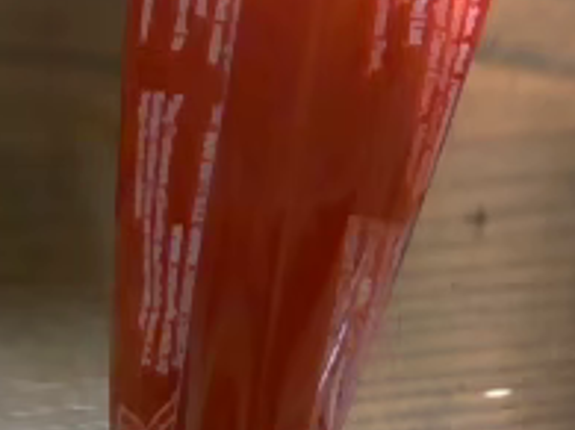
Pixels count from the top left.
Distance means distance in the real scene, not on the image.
The estimated distance from pixel (517, 98) to pixel (552, 187) is 2.0cm.
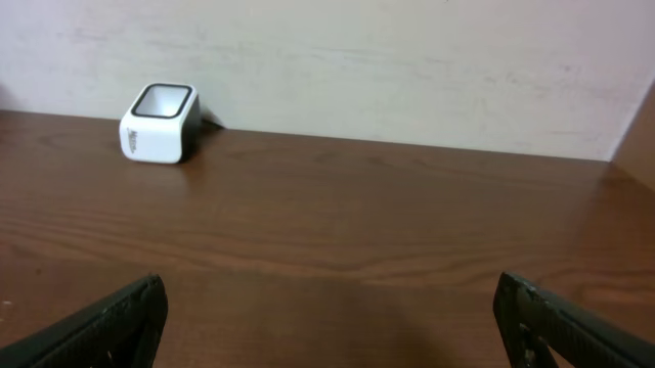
The estimated distance from pixel (312, 307) to pixel (635, 331) is 28.6cm.
